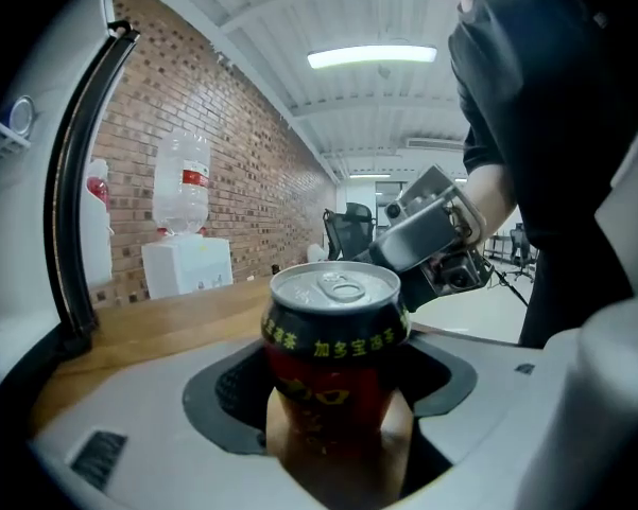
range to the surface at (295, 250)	2.59 meters.
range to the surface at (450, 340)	0.06 meters.
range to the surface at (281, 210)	2.11 meters.
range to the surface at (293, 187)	2.40 meters.
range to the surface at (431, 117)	1.93 meters.
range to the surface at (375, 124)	2.48 meters.
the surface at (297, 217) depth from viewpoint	2.62 meters.
